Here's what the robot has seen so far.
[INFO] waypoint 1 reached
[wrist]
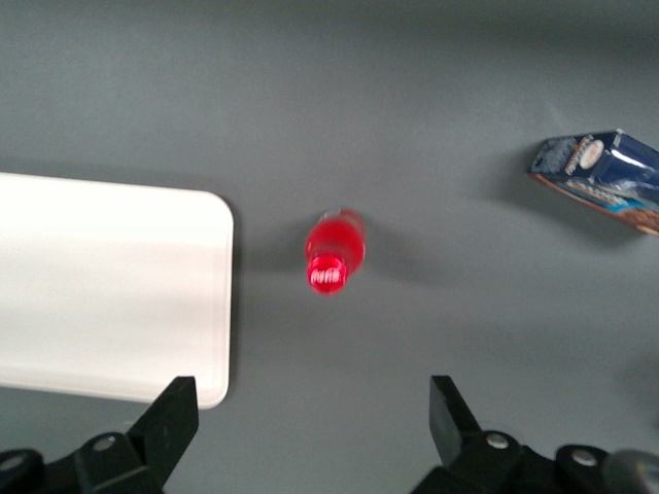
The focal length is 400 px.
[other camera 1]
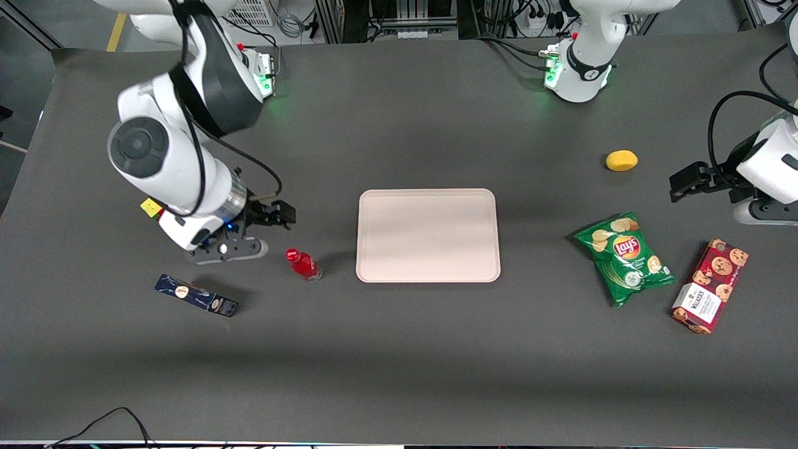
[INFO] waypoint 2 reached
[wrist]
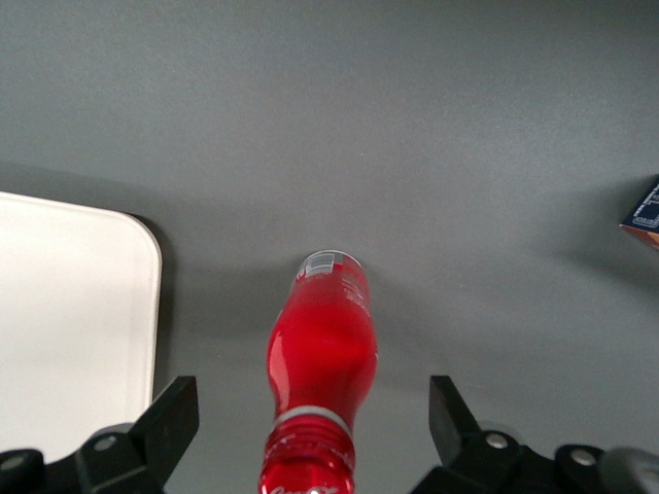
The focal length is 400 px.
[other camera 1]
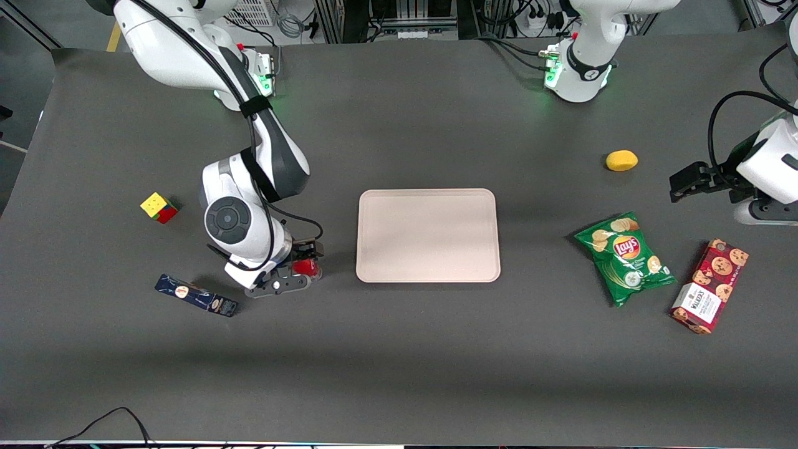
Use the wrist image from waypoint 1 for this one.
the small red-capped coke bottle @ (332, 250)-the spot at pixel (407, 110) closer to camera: the small red-capped coke bottle @ (332, 250)
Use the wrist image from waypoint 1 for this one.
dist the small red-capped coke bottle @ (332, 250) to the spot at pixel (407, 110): 21.8 centimeters
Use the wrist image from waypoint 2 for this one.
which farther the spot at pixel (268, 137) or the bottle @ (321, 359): the spot at pixel (268, 137)
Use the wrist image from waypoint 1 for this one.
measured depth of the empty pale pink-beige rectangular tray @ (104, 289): 47.8 centimeters
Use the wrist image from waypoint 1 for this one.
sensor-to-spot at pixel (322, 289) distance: 27.5 centimeters
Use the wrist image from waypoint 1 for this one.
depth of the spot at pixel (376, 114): 42.8 centimeters
